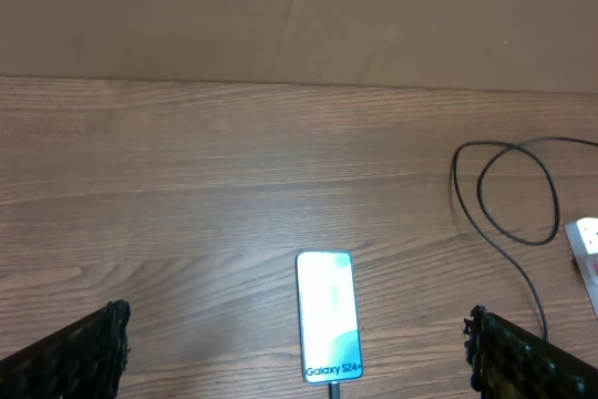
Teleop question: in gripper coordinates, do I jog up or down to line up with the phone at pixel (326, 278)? down
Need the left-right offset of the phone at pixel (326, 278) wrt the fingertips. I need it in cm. 3.3 centimetres to the right
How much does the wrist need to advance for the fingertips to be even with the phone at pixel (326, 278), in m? approx. 0.307 metres
